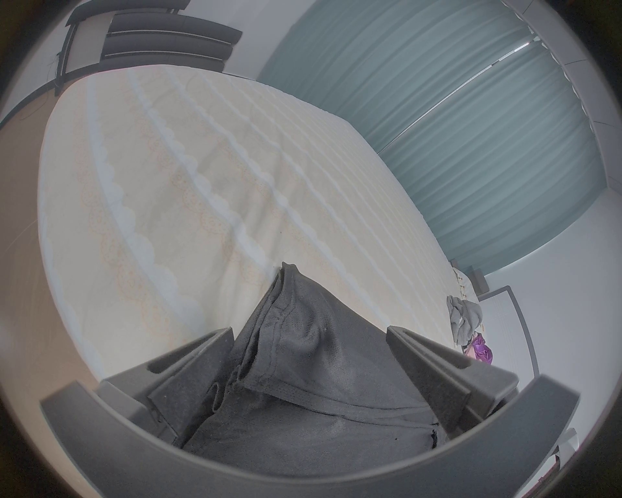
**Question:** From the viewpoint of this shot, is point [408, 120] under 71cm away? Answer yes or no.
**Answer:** no

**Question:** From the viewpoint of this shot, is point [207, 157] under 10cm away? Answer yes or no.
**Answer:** no

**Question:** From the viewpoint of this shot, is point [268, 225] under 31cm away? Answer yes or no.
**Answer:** yes

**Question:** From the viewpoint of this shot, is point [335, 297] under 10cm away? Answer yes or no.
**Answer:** no

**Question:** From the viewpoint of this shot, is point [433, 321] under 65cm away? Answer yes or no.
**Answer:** yes

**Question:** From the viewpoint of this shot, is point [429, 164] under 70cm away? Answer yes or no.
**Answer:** no

